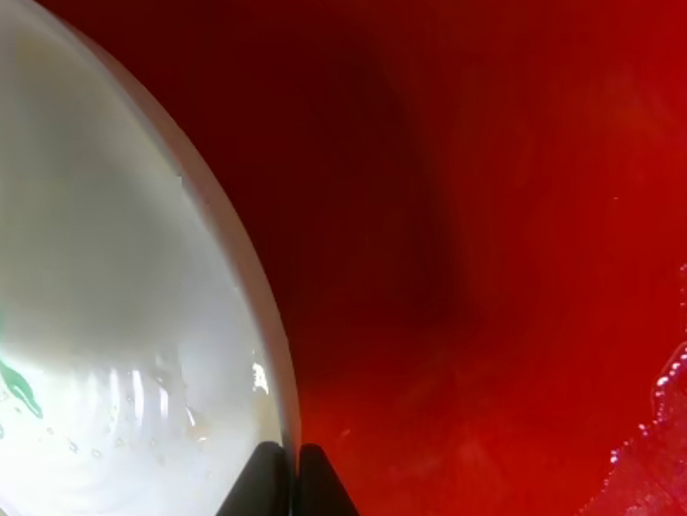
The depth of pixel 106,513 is 0.142 meters.
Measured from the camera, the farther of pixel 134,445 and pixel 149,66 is pixel 134,445.
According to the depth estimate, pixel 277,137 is 0.099 meters from the camera.
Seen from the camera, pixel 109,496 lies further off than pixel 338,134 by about 0.045 meters.
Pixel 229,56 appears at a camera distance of 0.097 meters.
